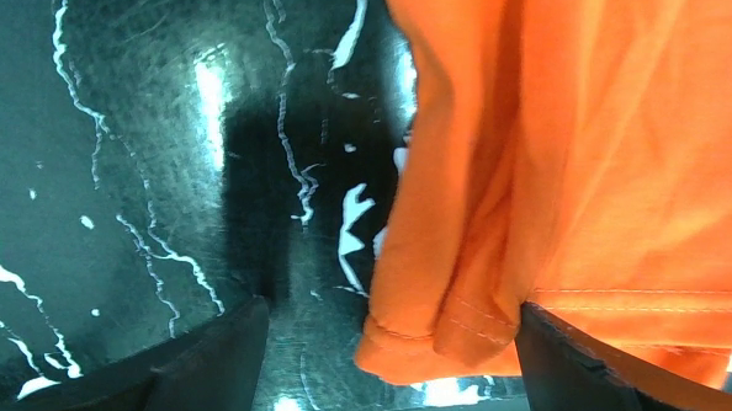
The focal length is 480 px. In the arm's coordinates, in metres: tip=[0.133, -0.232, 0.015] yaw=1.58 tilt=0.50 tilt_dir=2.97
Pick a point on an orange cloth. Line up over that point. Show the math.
Orange cloth: pixel (595, 176)
Where the gripper would land: (390, 316)
Gap right in the image ≈ 0.057 m
Gap up in the image ≈ 0.044 m
Image right, in the arm's axes = (cos(yaw), sin(yaw)) = (cos(1.58), sin(1.58)) = (-0.009, 1.000)
Image up, in the arm's axes = (-sin(yaw), cos(yaw)) = (-1.000, -0.009)
Move = gap right × image right + gap up × image up = 0.057 × (-0.009, 1.000) + 0.044 × (-1.000, -0.009) = (-0.045, 0.057) m
Target = tip + move = (0.133, -0.232) + (-0.045, 0.057) = (0.088, -0.175) m
Length of the move = √((-0.045)² + 0.057²) = 0.073 m
Lined up to begin with (within 0.02 m)? 0.073 ≥ 0.02, so no
